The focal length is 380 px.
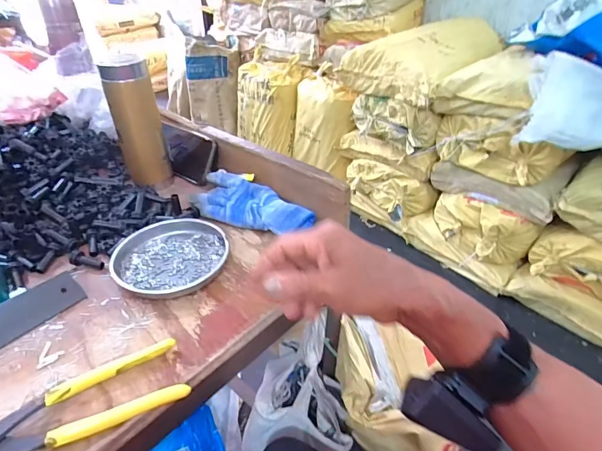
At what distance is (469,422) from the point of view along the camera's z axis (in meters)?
0.266

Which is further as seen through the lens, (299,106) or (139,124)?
(299,106)

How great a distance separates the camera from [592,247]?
1215 mm

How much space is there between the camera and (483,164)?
1.334 metres

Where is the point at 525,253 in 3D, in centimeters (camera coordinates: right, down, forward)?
(85.4, 10.7, 143.8)

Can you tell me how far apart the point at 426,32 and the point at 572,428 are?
1607 millimetres

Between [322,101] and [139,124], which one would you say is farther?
[322,101]

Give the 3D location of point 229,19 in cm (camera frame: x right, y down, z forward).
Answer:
(-43.7, -126.8, 232.6)

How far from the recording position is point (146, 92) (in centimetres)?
53.0

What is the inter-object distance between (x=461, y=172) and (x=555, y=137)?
1.435 feet

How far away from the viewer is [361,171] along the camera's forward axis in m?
1.764

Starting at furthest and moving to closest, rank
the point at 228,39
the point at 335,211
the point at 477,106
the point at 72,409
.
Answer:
the point at 228,39
the point at 477,106
the point at 335,211
the point at 72,409

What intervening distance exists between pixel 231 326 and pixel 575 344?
4.705 ft

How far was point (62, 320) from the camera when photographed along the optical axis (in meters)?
0.386

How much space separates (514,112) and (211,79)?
1.632m

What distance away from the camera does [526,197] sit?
1278 mm

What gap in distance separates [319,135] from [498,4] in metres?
0.901

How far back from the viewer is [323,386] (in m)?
0.594

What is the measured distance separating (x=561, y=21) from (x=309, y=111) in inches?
41.15

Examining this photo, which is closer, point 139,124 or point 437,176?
point 139,124

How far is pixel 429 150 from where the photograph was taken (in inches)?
57.34

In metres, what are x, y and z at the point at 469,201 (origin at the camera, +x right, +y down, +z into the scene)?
(0.644, -0.091, 1.437)

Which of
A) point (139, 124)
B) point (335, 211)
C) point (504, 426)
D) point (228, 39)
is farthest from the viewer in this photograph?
point (228, 39)
